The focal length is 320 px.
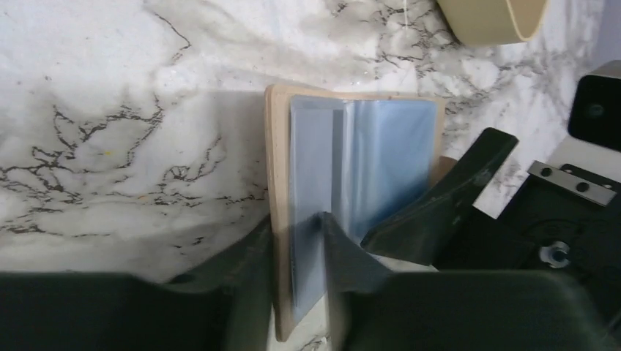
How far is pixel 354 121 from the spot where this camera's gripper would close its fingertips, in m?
0.06

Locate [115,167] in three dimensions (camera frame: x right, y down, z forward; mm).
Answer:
(-66, -4, 105)

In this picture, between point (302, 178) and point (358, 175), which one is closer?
point (302, 178)

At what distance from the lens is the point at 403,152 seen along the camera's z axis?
0.622 ft

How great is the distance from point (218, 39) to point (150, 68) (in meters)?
0.03

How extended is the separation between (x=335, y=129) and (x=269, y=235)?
0.06m

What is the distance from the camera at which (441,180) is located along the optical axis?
0.20 meters

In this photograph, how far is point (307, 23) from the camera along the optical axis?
0.15 m

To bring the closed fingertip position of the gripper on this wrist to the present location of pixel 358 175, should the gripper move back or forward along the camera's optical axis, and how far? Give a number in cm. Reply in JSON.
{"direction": "forward", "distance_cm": 2.3}

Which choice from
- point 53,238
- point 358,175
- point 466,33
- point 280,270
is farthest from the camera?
point 466,33

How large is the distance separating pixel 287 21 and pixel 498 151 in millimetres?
149

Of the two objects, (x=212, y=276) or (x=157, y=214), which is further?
(x=157, y=214)

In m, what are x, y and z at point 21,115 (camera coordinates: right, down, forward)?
(-0.082, -0.018, 0.088)

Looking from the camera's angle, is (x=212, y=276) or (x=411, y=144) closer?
(x=212, y=276)

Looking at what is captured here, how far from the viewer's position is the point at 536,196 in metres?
0.20

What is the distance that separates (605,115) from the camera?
17.6 centimetres

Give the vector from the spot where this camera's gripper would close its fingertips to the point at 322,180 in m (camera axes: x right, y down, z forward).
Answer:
(0.011, -0.018, 0.001)

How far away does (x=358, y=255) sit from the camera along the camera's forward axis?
92 mm

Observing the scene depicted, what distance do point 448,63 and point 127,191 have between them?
22.7 centimetres

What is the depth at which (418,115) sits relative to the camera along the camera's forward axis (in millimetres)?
194

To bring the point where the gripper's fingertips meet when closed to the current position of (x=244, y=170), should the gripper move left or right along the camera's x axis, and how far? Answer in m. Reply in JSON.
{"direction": "left", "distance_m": 0.023}

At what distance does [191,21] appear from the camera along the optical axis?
11.4 centimetres

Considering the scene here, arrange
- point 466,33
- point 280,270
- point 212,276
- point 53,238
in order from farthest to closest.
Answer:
point 466,33, point 280,270, point 53,238, point 212,276

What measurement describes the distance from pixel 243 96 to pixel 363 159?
0.07m

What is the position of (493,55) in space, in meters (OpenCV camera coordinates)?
(0.164, -0.113, 0.286)

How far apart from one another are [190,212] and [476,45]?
0.22 metres

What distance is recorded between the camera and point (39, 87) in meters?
0.09
